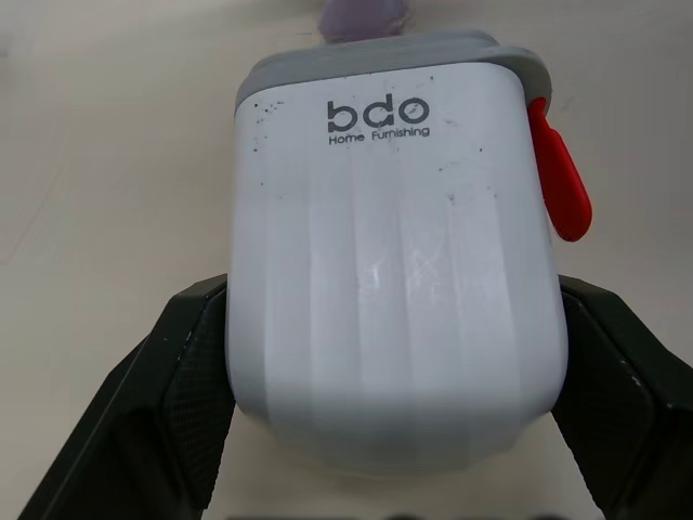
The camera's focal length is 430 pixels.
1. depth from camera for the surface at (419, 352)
2.5 inches
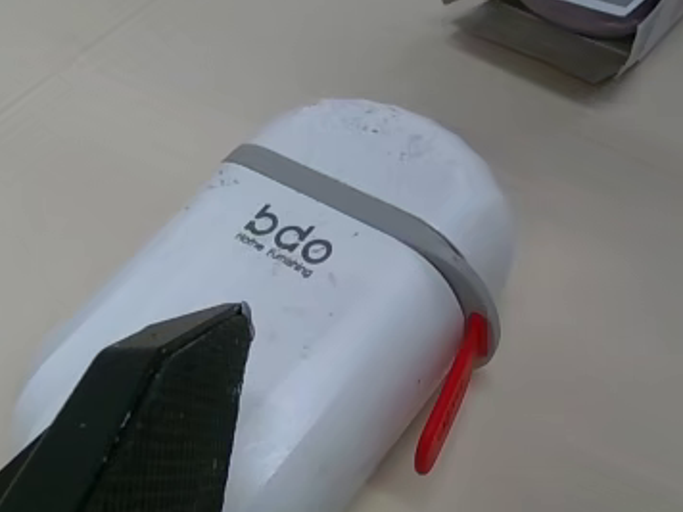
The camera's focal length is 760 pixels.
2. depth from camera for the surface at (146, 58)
9.4 inches
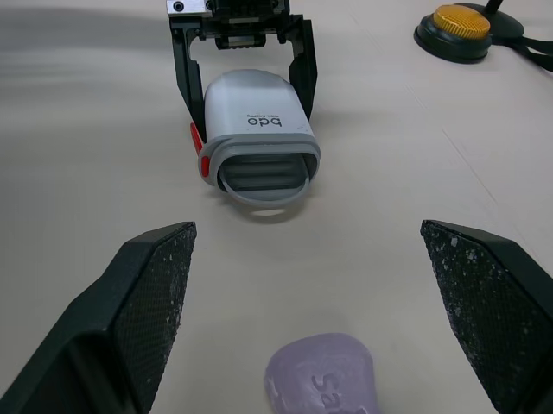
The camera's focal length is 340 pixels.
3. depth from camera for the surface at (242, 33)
9.0 inches
